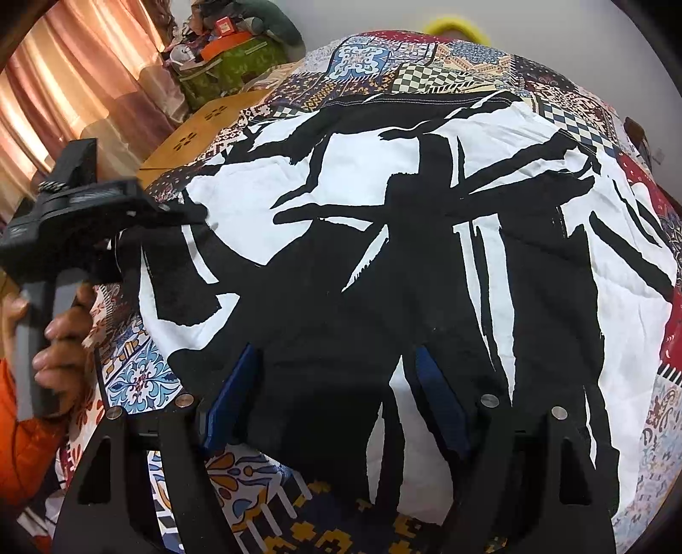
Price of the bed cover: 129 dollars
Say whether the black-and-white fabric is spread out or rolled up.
It is spread out on the bed.
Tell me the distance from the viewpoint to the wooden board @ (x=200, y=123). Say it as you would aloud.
five hundred ninety-eight millimetres
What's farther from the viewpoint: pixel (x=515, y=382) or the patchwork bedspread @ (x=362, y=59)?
the patchwork bedspread @ (x=362, y=59)
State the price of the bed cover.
129 dollars
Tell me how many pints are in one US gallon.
There are 8 pints in one US gallon.
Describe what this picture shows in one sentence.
A black-and-white patterned piece of fabric lies on a bed with a colourful patchwork cover, with gripper jaws at the bottom and a hand holding a dark gripper device on the left.
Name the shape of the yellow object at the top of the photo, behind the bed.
A curved arch
